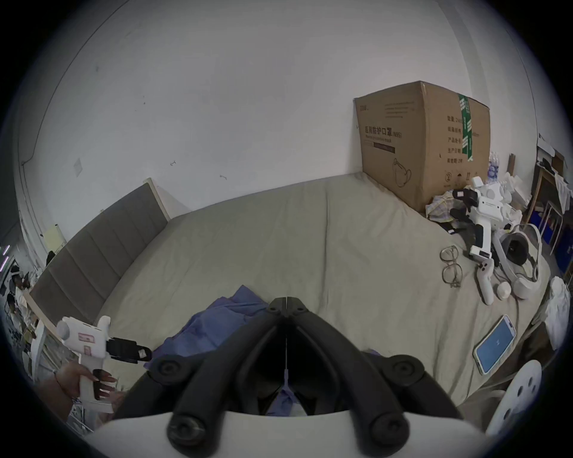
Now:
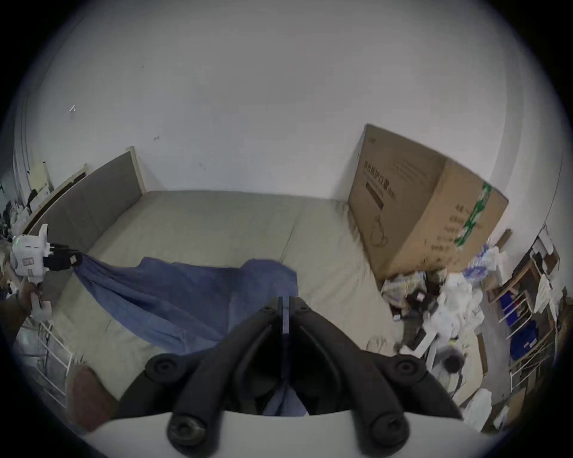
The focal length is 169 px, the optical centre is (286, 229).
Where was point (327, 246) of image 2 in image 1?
[362, 200]
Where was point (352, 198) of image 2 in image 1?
[365, 165]
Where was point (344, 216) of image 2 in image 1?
[365, 179]
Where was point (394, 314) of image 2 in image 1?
[447, 229]
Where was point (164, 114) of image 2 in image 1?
[175, 139]
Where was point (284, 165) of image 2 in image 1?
[297, 154]
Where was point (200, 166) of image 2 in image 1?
[221, 178]
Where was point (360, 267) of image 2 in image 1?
[398, 206]
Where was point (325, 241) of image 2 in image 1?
[358, 198]
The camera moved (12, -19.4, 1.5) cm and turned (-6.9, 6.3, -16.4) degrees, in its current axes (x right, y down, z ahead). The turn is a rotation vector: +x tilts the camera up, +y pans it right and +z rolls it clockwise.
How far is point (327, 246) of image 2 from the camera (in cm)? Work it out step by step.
In image 1: (362, 200)
Lens distortion: small
Corrected for the turn = (362, 200) rotated by (6.9, -6.3, 16.4) degrees = (350, 200)
Disparity in y = 200 - 246 = -46 px
Pixels from centre = 200 - 229 = -29 px
Depth = (focal length × move down - pixels from centre × move ahead) / disparity = (169 × (-19.4) - (-29) × 1.5) / (-46) = (-3278.6 - (-43.5)) / (-46) = -3235.1 / (-46) = 70.3 cm
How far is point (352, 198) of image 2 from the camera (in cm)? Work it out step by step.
In image 1: (365, 165)
Lens distortion: too large to triangulate
Depth ≈ 95.5 cm
